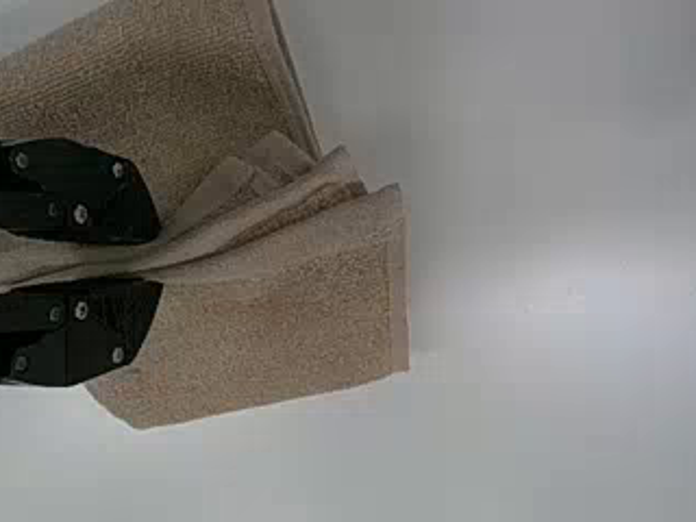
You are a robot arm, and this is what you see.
1. From the camera's viewpoint, is pixel x=318, y=205 closer in than pixel x=499, y=266?
yes
2. Order pixel x=142, y=379 and pixel x=125, y=268 by distance to the camera: which is closest? Tell me briefly.
Pixel x=125, y=268, by the look of it.
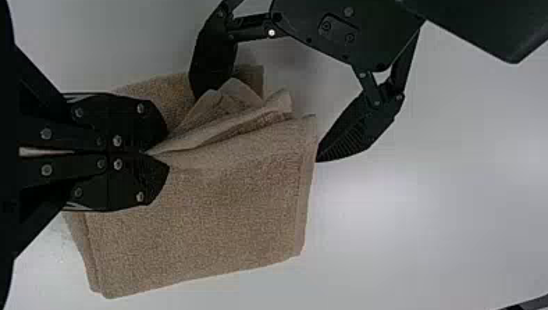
3. From the camera's viewpoint, is the brown towel located at x=209, y=214 closer in than pixel x=3, y=68?
no
4. Order pixel x=256, y=231 and pixel x=416, y=277 by distance to the camera: which is closest? Tell me briefly.
Pixel x=256, y=231, by the look of it.
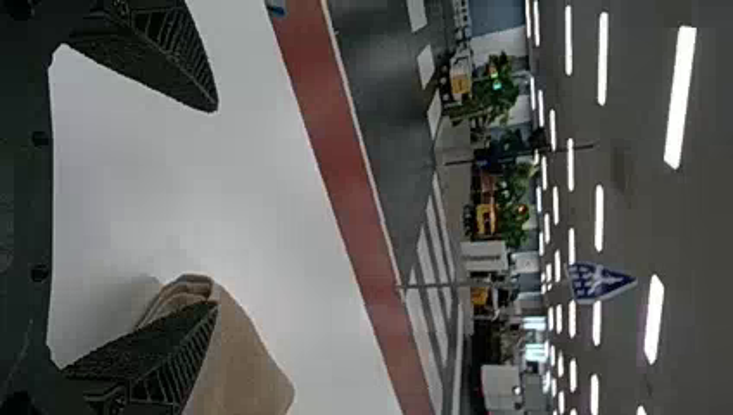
5. From the camera's viewpoint, is pixel x=213, y=206 closer in than pixel x=147, y=153?
no
6. Order pixel x=324, y=320 and pixel x=218, y=154 by distance to the camera: which is closest? Tell me briefly.
Pixel x=218, y=154, by the look of it.
